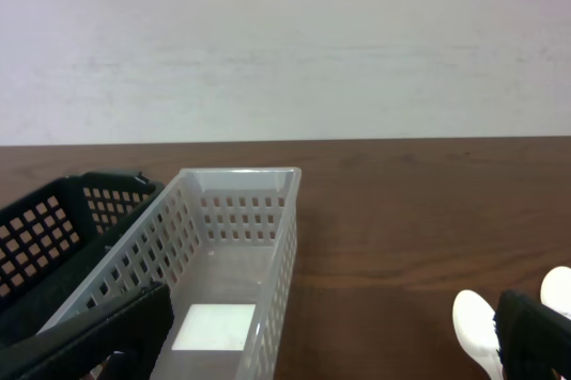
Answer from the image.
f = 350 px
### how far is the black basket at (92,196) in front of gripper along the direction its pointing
9.6 inches

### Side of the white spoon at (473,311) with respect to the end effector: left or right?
Right

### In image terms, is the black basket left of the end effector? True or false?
True

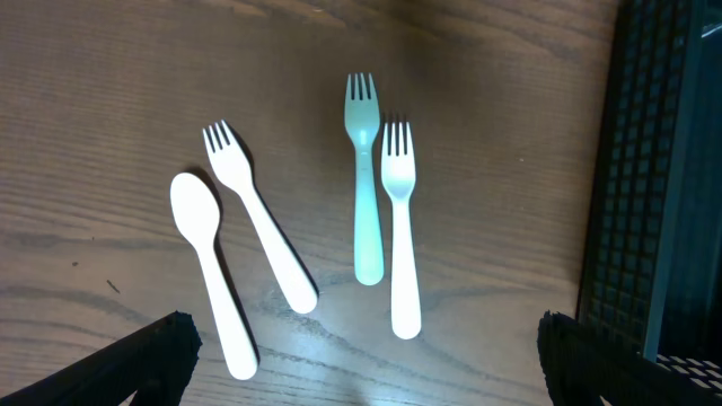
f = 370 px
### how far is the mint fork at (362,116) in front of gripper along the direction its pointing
7.9 inches

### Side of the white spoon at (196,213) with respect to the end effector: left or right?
Left

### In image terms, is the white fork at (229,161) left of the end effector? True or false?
True

